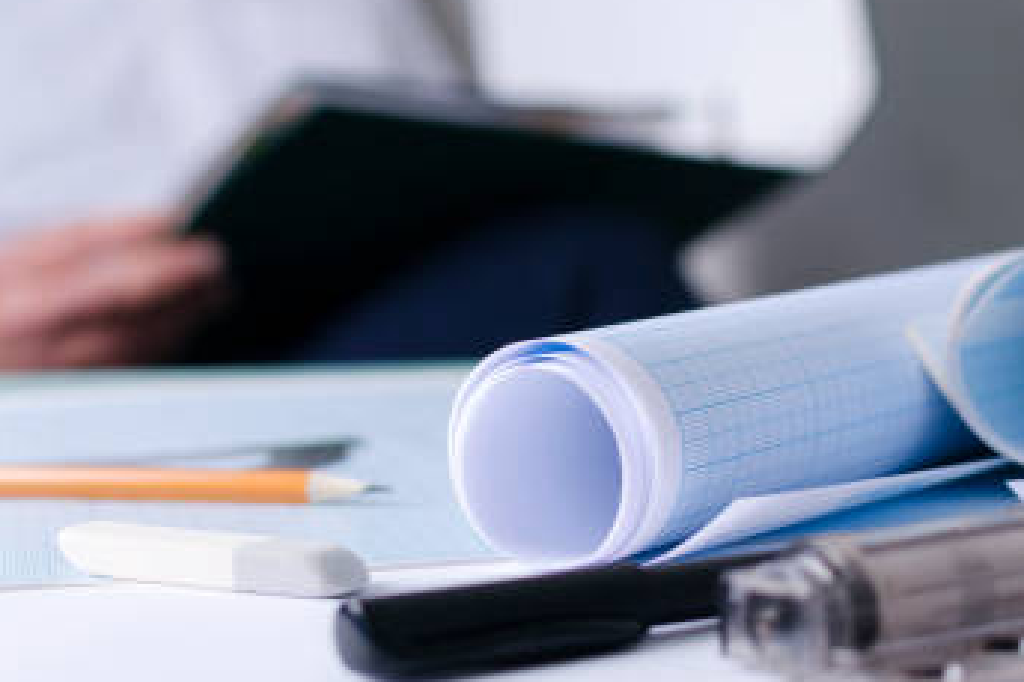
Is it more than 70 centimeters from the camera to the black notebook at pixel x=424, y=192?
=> yep
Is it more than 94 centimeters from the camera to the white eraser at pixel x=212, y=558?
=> nope
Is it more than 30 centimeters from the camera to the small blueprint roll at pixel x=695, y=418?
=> yep
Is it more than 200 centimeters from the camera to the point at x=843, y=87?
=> nope
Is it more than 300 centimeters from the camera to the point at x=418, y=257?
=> nope
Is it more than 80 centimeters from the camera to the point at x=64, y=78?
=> yep
